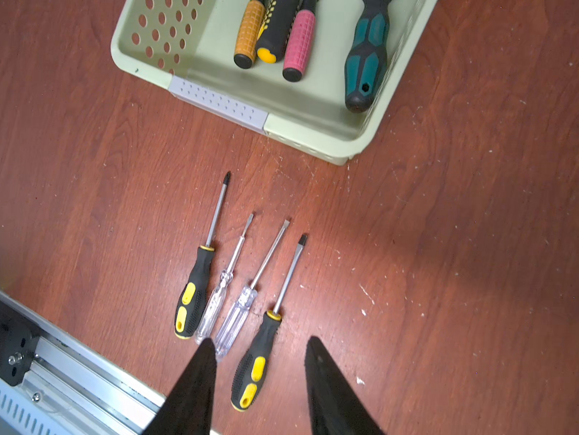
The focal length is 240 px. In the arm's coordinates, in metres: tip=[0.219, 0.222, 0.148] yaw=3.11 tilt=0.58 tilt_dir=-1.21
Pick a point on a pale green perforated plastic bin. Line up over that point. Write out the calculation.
Pale green perforated plastic bin: at (174, 38)
Spot straight below the gripper: (296, 279)
Offset right in the picture ~ -0.112 m
Offset up in the picture ~ 0.216 m
Picture right, in the arm's axes = (cos(yaw), sin(yaw)) = (cos(3.11), sin(3.11)) = (-1.000, 0.032)
Picture up, in the arm's axes = (-sin(yaw), cos(yaw)) = (-0.032, -1.000)
Move = offset right * picture right + offset up * picture up = -0.112 * (-1.000, 0.032) + 0.216 * (-0.032, -1.000) = (0.105, -0.220) m
Goal = tip + move = (0.219, 0.222) + (0.105, -0.220) = (0.324, 0.002) m
Distance to move = sqrt(0.105**2 + (-0.220)**2) = 0.244 m
Lined up already (within 0.02 m)? 0.244 >= 0.02, so no
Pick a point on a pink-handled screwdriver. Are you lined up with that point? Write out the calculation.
Pink-handled screwdriver: at (300, 42)
Spot straight below the gripper: (296, 279)
Offset right in the picture ~ 0.007 m
Offset up in the picture ~ 0.201 m
Picture right, in the arm's axes = (cos(yaw), sin(yaw)) = (cos(3.11), sin(3.11)) = (-1.000, 0.032)
Picture up, in the arm's axes = (-sin(yaw), cos(yaw)) = (-0.032, -1.000)
Move = offset right * picture right + offset up * picture up = 0.007 * (-1.000, 0.032) + 0.201 * (-0.032, -1.000) = (-0.013, -0.201) m
Goal = tip + move = (0.219, 0.222) + (-0.013, -0.201) = (0.206, 0.021) m
Distance to move = sqrt((-0.013)**2 + (-0.201)**2) = 0.201 m
Lined up (within 0.02 m)? 0.201 >= 0.02, so no
